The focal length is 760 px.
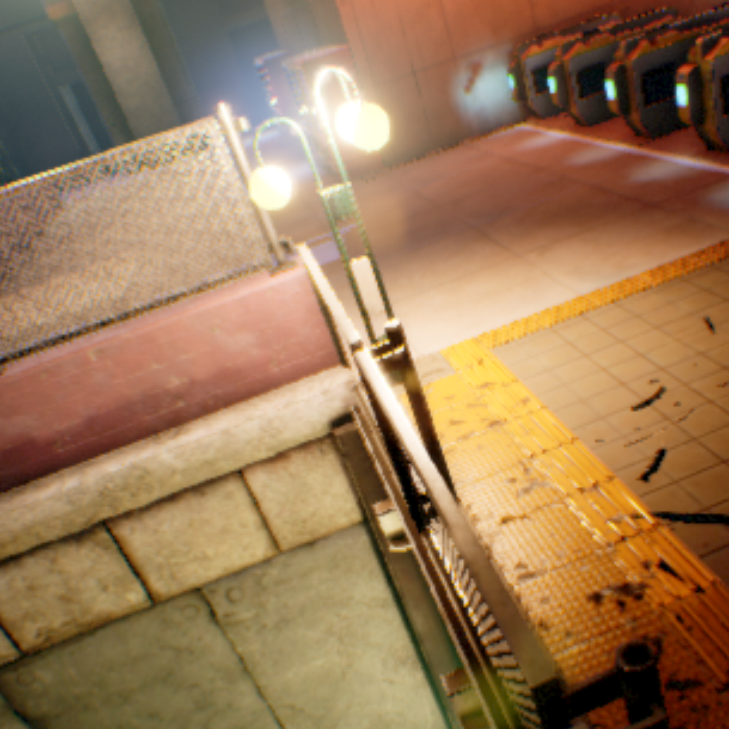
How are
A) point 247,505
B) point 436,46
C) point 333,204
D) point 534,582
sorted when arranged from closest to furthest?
point 534,582
point 333,204
point 247,505
point 436,46

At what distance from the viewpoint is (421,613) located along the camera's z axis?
7.18 meters

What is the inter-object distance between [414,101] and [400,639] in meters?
9.67

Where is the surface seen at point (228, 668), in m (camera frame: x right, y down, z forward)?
(-1.32, 3.01, 7.37)

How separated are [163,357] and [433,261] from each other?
3.46 meters

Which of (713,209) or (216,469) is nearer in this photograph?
(216,469)

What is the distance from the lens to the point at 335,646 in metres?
7.53

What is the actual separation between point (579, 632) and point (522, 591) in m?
0.40

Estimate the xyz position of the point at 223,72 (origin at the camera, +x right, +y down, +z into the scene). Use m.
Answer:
(-6.06, -12.70, 36.48)

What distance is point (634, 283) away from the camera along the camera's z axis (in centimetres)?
639

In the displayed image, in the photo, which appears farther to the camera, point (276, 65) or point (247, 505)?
point (276, 65)

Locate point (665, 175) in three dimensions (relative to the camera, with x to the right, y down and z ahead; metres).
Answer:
(3.49, -2.12, 8.80)

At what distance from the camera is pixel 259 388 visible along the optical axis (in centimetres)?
663

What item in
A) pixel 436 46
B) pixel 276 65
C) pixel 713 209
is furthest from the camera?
pixel 276 65

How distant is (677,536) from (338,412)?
11.1ft

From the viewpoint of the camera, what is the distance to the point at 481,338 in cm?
639

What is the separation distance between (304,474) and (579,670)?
3.99 m

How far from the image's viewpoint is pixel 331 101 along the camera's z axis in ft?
45.4

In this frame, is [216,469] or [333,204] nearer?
[333,204]

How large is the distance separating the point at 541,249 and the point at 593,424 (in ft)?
11.7

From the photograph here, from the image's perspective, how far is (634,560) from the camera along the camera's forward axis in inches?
138

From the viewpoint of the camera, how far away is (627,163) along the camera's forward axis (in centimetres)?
973

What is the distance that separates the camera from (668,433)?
4349mm
